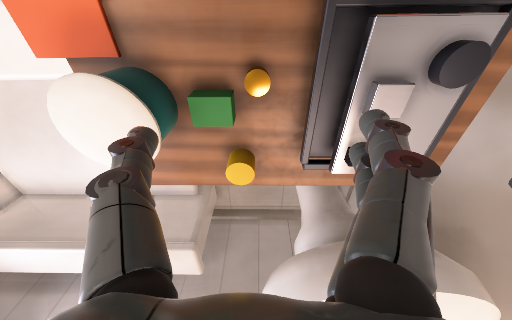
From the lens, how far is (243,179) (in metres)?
0.365

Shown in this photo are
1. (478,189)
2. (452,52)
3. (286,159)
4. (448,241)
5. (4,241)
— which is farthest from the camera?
(4,241)

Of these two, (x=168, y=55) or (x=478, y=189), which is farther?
(x=478, y=189)

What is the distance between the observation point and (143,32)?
27.2 cm

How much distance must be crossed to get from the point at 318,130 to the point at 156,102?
0.261m

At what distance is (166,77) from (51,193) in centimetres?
170.7

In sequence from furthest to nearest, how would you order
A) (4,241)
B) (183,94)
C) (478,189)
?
(4,241) → (478,189) → (183,94)

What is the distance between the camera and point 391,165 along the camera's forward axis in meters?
0.067

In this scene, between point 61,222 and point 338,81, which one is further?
point 61,222

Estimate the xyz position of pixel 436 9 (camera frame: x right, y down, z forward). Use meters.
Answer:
(0.221, -0.184, 0.230)

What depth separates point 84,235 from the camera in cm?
107.2

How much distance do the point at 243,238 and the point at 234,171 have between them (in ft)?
4.303

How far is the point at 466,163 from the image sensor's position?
584 mm

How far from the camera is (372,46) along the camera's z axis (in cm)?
21.5

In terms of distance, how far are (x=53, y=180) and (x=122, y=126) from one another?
157.4 cm

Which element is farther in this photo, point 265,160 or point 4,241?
point 4,241

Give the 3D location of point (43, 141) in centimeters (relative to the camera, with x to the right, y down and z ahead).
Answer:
(-122.9, -10.7, 108.7)

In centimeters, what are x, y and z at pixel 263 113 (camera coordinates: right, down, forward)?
(1.4, -8.4, 34.0)

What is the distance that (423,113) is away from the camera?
0.259 metres

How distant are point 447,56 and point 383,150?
0.227 meters

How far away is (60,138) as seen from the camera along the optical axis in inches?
42.25

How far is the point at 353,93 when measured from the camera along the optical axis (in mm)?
247

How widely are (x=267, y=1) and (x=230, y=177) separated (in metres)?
0.277
